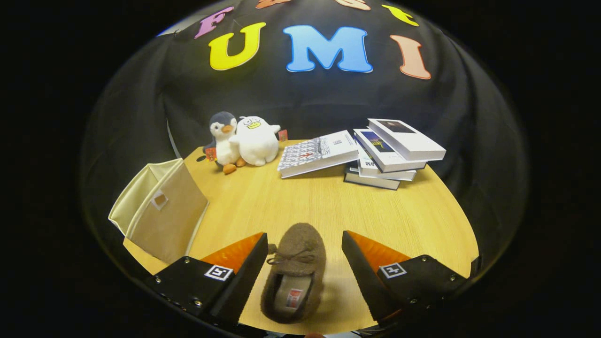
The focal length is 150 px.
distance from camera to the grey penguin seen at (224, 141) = 0.480 m
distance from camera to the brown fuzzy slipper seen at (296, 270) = 0.192 m
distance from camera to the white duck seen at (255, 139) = 0.495 m
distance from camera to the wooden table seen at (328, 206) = 0.374 m
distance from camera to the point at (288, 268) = 0.194 m
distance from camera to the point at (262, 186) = 0.458 m
